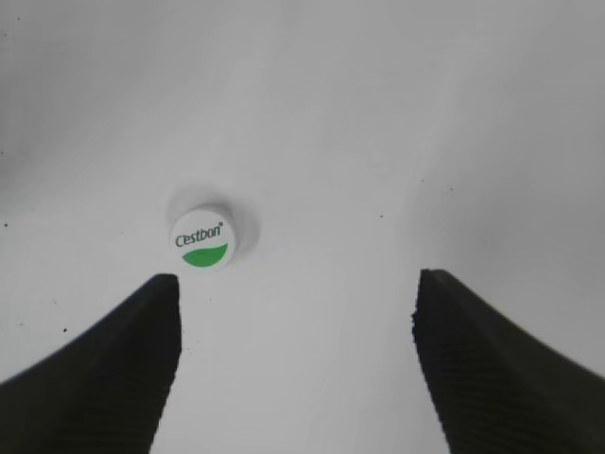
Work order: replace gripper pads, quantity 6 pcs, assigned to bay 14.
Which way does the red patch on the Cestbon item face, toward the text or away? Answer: The patch is green, not red.
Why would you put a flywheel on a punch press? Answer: It stores energy between strokes so a smaller motor can deliver the big burst needed for each punch.
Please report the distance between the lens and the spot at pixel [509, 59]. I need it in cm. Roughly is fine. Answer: Roughly 21 centimetres.
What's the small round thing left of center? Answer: It looks like a bottle cap with a printed logo.
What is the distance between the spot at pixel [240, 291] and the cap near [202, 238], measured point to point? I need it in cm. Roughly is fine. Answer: Roughly 3 centimetres.
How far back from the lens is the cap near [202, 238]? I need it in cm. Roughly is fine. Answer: Roughly 22 centimetres.
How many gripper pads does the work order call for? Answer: 6 pcs
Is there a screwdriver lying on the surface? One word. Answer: No
